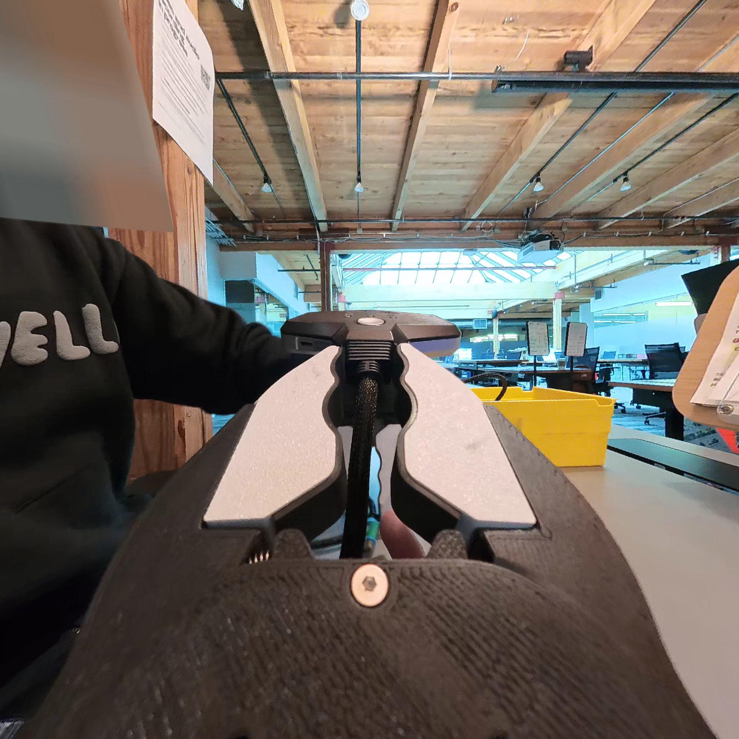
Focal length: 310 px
The range from the camera to the black switch seen at column 423, row 323 is seventeen centimetres.
The distance between the lens and the clipboard seen at column 711, row 360 is thirty-eight centimetres.
Judging by eye, the black sweatshirt seen at column 80, row 380 is twenty-nine centimetres from the camera.
The distance between the camera and the yellow bin seen at column 560, row 420 comes out to forty-five centimetres.
The nearer to the camera, of the spot at column 47, row 579 and the grey table seen at column 659, row 540, is the spot at column 47, row 579.
